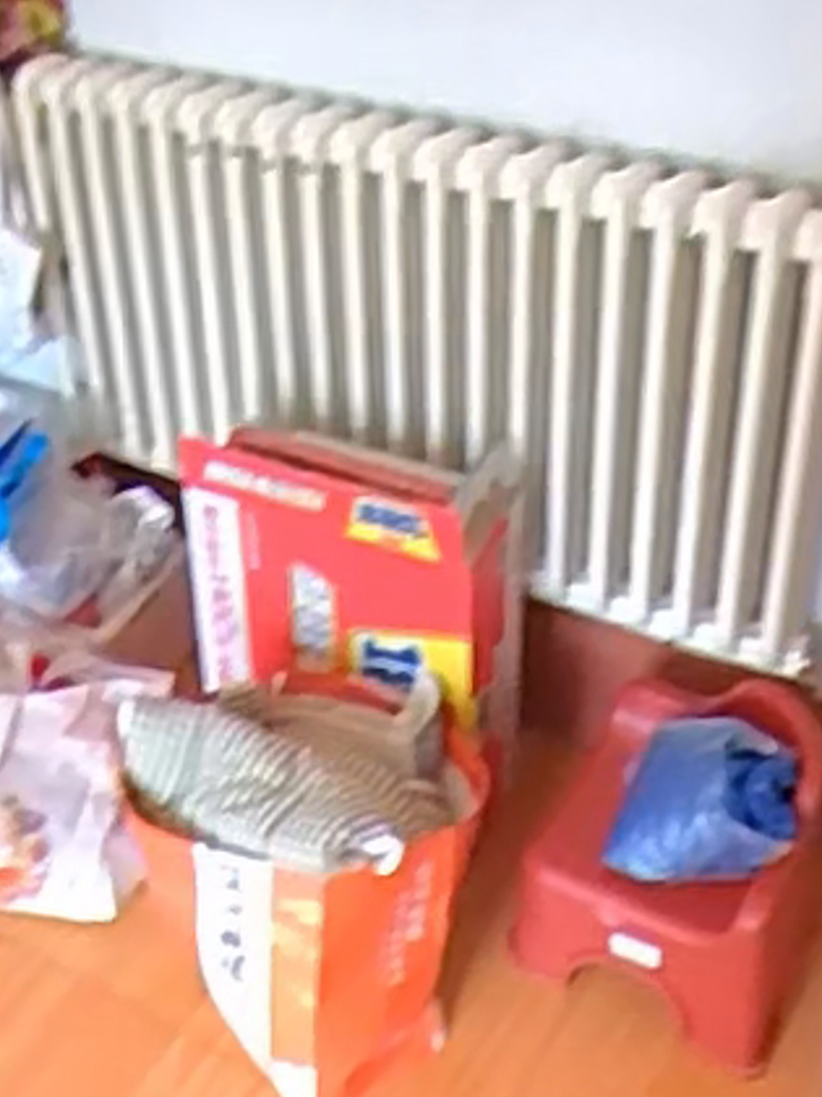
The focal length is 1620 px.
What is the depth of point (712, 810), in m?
1.585
